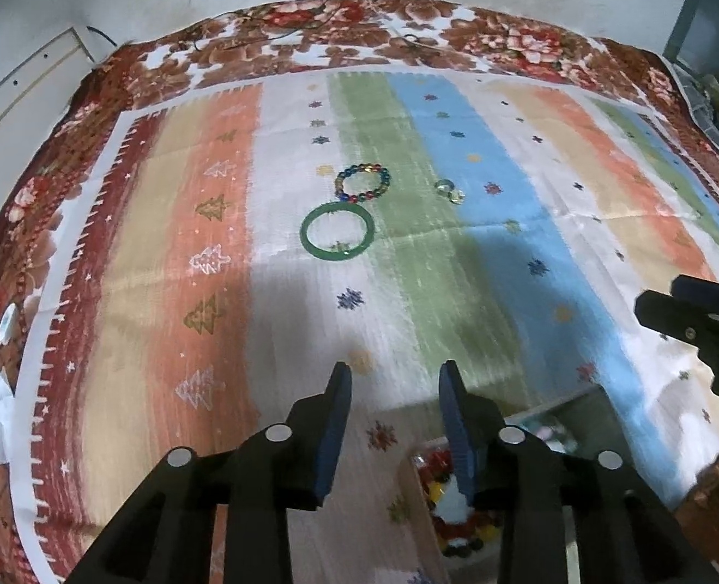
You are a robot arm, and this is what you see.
In this image, the depth of the point at (547, 268) is roughly 0.305 metres.
In this photo, of the point at (309, 51) and the point at (671, 300), the more distant one is the point at (309, 51).
From the viewpoint of this photo, the point at (130, 296) is 0.287 metres away.
Seen from the camera, the point at (635, 92) lies at a depth of 0.643 metres.
